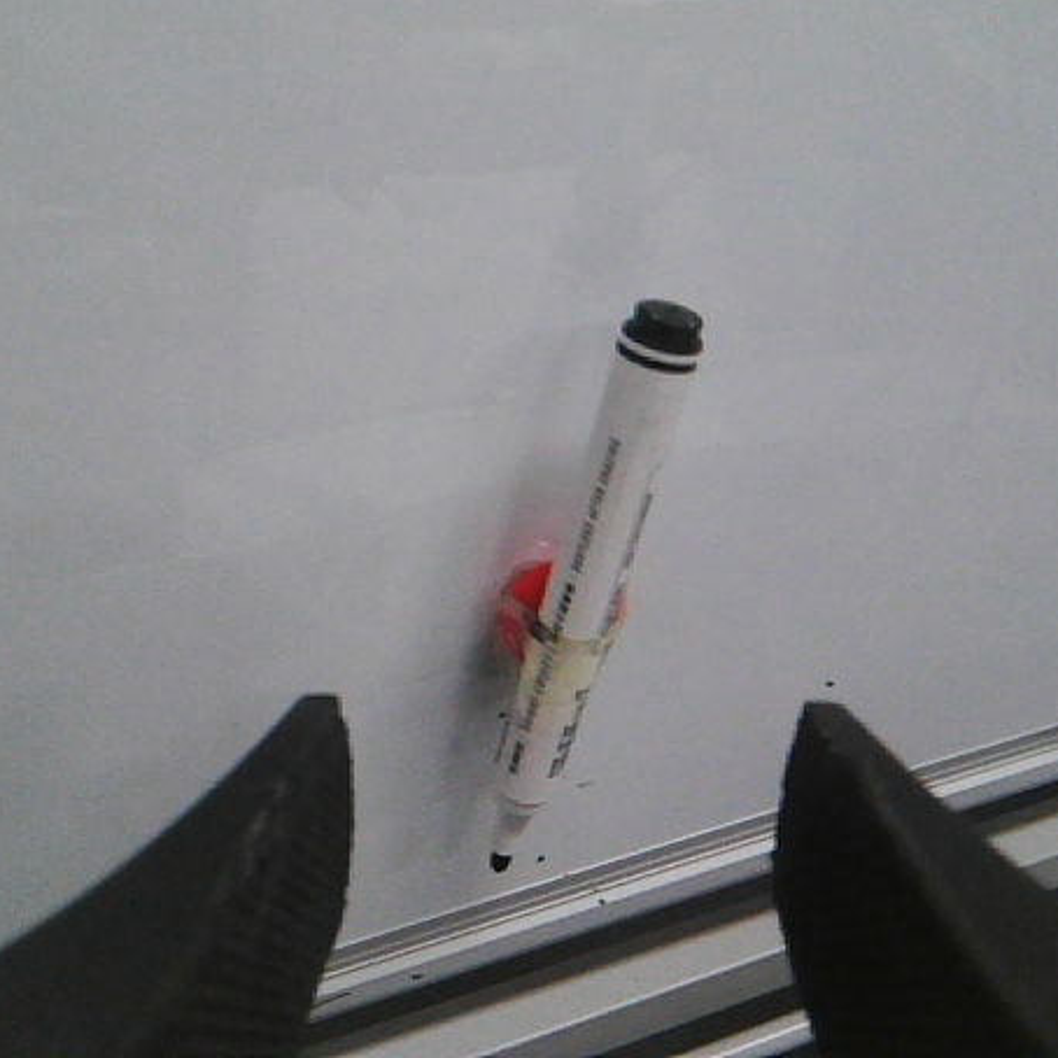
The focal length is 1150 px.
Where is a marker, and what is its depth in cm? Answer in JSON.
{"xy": [574, 632], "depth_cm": 22.5}
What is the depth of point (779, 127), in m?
0.213
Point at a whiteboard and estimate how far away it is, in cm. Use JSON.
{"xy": [241, 252], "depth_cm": 19.0}
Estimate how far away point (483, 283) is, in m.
0.208
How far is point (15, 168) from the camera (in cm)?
17.2
